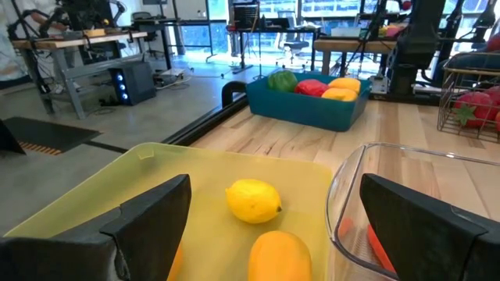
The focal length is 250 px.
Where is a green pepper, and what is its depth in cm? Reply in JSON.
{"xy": [282, 80], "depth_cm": 60.6}
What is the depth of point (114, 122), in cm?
284.0
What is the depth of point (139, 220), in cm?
6.8
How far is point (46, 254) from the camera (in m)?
0.041
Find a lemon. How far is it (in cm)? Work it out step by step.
Position in the image: (254, 202)
Opposite edges: (227, 200), (280, 200)
Apparent size = 280 - 227 = 53 px
True size ≈ 5.9 cm
Distance = focal length * true size / apparent size = 250 * 5.9 / 53 = 27.8 cm
